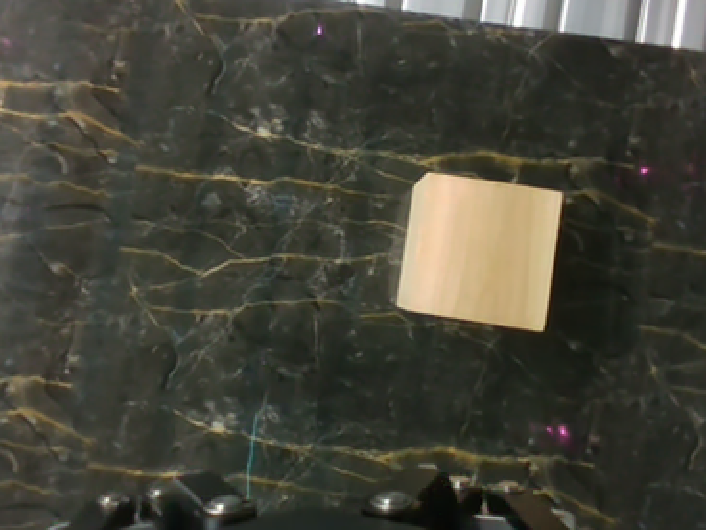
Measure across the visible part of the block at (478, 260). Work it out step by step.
Real size ≈ 6.1 cm
Opposite edges: (469, 322), (490, 181)
Size in pixels = √((490 - 469)² + (322 - 181)²) = 143 px
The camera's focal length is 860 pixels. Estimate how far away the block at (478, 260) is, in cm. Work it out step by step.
Depth = focal length × real size / size in pixels = 860 × 6.1 / 143 = 36.7 cm
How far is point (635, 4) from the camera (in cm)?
43.5
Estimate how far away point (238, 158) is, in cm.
43.0
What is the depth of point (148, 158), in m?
0.429
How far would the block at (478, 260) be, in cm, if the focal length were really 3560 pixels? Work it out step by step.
Depth = focal length × real size / size in pixels = 3560 × 6.1 / 143 = 151.9 cm
